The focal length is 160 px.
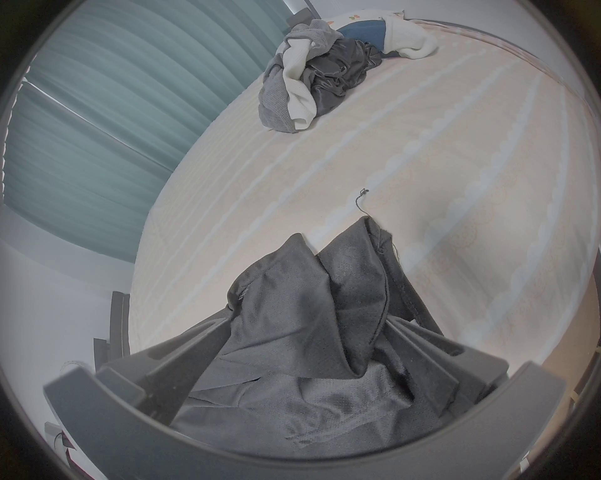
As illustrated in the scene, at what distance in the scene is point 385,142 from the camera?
15.7cm

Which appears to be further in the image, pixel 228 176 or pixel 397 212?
pixel 228 176

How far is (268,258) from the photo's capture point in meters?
0.184

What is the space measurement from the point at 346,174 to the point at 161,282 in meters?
0.536

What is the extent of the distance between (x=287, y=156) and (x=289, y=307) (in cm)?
21.6

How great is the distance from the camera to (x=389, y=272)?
0.116 meters

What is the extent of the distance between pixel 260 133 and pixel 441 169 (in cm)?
35.3

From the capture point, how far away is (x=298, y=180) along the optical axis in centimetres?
20.6

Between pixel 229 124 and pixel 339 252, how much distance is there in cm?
68.1

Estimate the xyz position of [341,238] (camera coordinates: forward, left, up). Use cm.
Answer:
(13.8, -3.6, 0.1)

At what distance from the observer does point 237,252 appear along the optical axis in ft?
0.732

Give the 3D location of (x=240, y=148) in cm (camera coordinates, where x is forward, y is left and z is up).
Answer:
(35.0, 14.6, 22.3)

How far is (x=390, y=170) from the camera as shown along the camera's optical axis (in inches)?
5.70

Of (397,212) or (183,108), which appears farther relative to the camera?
(183,108)

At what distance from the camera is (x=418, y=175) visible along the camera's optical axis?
0.419ft

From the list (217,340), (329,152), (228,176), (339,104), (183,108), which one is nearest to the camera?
(217,340)

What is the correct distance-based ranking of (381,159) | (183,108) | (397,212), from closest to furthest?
(397,212)
(381,159)
(183,108)

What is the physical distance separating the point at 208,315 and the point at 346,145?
31.1 centimetres

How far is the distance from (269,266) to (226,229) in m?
0.129

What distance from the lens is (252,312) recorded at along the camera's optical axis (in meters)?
0.159

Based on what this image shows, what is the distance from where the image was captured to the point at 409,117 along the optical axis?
148mm

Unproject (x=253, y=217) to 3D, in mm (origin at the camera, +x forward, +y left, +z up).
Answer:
(229, 67, 33)

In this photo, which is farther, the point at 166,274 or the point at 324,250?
the point at 166,274
